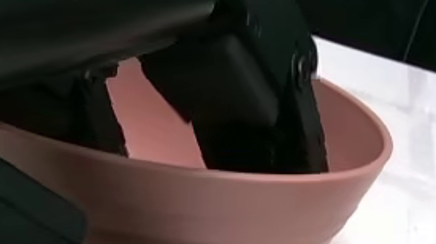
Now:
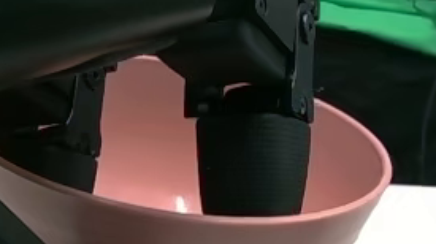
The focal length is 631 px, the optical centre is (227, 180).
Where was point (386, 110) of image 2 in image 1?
out of view
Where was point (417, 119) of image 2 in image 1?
out of view
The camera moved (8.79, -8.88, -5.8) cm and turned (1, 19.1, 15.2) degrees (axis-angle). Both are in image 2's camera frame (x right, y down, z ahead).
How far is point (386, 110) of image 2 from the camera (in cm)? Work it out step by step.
Same point in image 1: out of view, so can't triangulate
Estimated depth: about 88.8 cm
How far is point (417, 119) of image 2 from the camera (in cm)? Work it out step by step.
Same point in image 1: out of view, so can't triangulate
Estimated depth: about 90.1 cm
